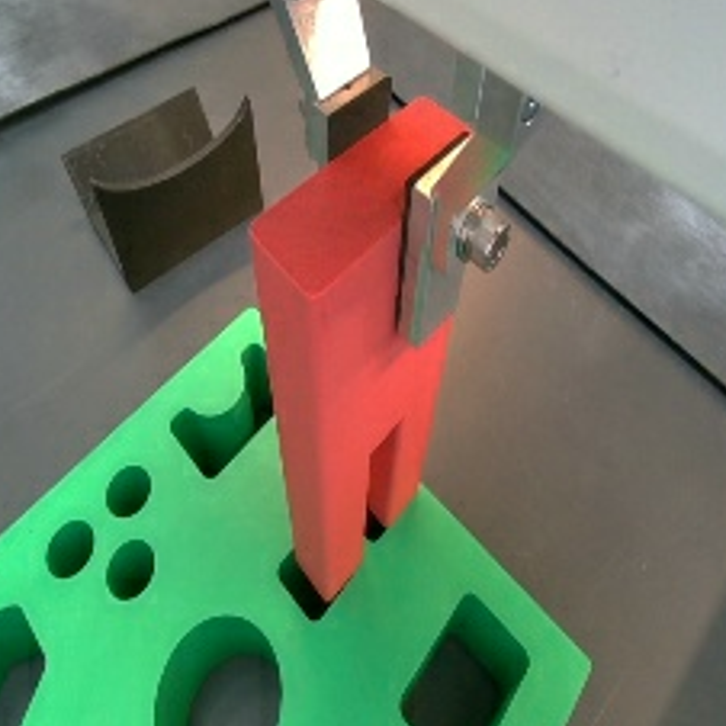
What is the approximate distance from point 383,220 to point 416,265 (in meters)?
0.01

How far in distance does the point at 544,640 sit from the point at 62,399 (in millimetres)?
313

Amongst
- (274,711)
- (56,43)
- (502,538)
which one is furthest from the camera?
(56,43)

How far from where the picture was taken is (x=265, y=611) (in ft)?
0.73

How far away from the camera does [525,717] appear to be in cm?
20.7

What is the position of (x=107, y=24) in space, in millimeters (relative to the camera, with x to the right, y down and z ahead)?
(-259, -258, 505)

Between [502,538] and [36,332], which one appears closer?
[502,538]

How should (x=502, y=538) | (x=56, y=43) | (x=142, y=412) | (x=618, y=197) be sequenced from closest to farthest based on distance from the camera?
(x=142, y=412)
(x=502, y=538)
(x=618, y=197)
(x=56, y=43)

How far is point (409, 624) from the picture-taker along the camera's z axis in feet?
0.73

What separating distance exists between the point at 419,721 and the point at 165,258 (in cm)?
29.8

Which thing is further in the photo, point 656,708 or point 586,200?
point 586,200

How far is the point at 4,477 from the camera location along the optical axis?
1.001 feet

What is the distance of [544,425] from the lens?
0.33m

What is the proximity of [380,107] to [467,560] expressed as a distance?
6.44 inches

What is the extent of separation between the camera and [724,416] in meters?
0.34

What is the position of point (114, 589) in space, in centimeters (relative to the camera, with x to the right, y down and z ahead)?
(-11.7, 8.0, 23.2)

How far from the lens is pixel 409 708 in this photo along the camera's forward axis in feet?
0.83

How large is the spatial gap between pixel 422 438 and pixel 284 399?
0.08 m

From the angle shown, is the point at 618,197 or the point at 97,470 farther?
the point at 618,197

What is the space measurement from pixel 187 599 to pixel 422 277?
167 mm

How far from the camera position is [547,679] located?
0.702 ft

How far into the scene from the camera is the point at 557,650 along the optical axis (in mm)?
219

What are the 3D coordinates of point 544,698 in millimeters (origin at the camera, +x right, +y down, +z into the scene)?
(77, 106, 210)
